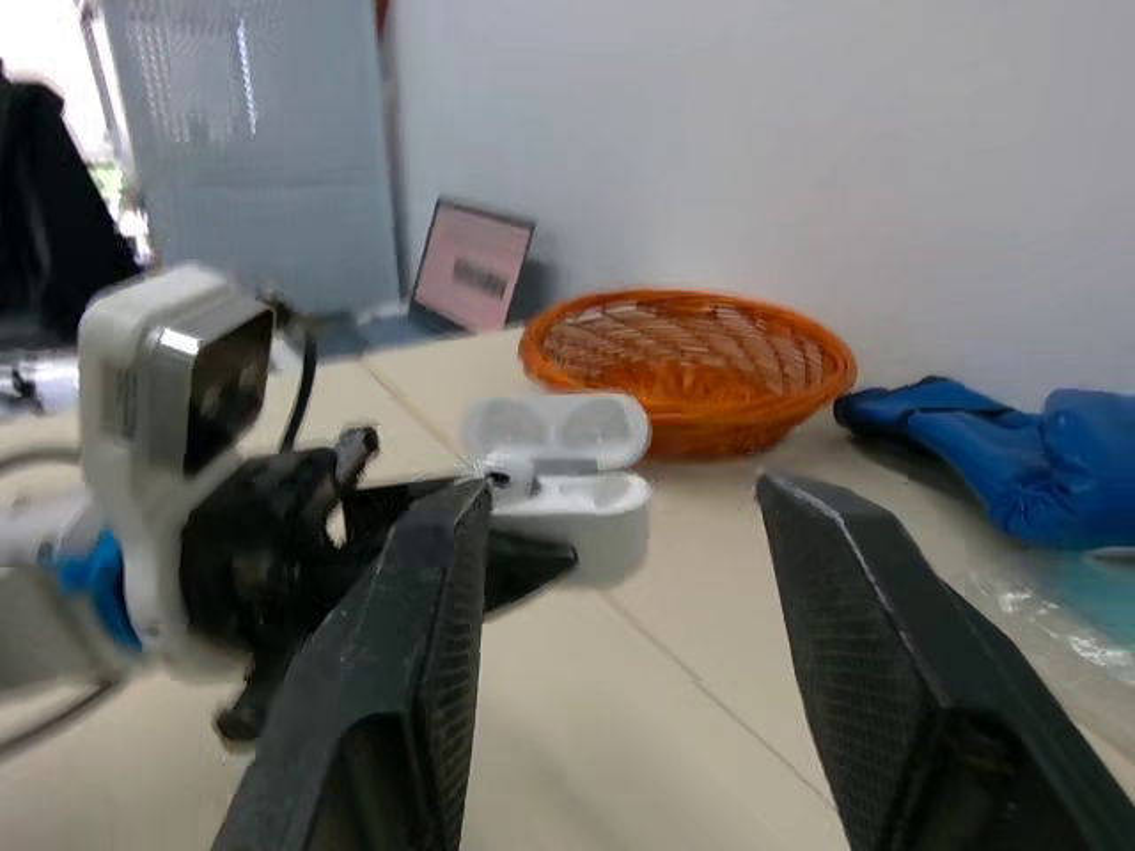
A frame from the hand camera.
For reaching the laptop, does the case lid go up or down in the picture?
Up.

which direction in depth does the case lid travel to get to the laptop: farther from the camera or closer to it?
Farther.

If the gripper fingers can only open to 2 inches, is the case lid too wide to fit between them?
No.

